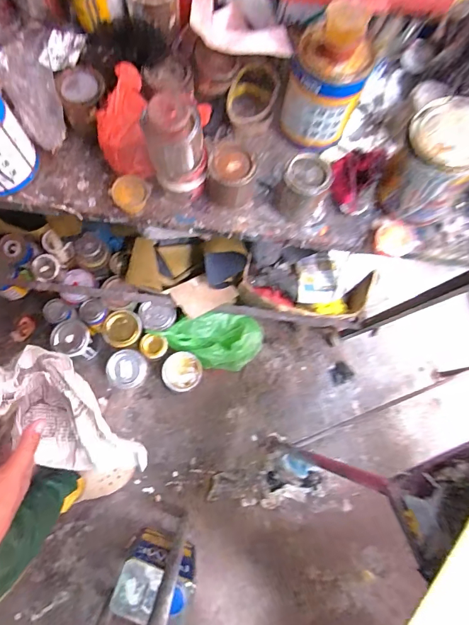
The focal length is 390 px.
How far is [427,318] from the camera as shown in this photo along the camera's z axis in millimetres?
1373

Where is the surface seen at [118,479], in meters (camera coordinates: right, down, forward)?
(-0.313, 0.443, 1.067)

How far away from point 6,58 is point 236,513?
1.128 m

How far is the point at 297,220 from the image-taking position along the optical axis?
1.916 ft

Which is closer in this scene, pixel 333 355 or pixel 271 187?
pixel 271 187

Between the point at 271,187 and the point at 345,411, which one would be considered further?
the point at 345,411

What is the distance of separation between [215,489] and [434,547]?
2.357 feet

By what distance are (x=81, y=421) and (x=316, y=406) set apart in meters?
0.854

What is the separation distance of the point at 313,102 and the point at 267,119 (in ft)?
0.322

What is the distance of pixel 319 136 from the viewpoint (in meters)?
0.580

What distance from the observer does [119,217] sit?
0.573 meters

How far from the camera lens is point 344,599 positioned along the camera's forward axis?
1105 millimetres

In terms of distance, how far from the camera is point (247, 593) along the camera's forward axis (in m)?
1.073

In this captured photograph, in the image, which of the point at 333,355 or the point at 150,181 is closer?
the point at 150,181

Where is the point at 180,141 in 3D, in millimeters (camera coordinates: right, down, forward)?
(-66, -206, 457)

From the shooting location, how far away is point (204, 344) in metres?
1.108

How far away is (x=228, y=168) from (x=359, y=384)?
0.919 m

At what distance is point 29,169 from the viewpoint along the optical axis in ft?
1.779

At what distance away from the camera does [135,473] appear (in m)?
1.115

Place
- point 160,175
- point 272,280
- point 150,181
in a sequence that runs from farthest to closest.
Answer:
point 272,280 > point 150,181 > point 160,175

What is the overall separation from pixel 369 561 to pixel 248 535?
331 mm

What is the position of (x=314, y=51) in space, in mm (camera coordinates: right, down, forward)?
(104, -340, 494)

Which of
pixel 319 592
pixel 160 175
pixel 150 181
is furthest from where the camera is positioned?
pixel 319 592
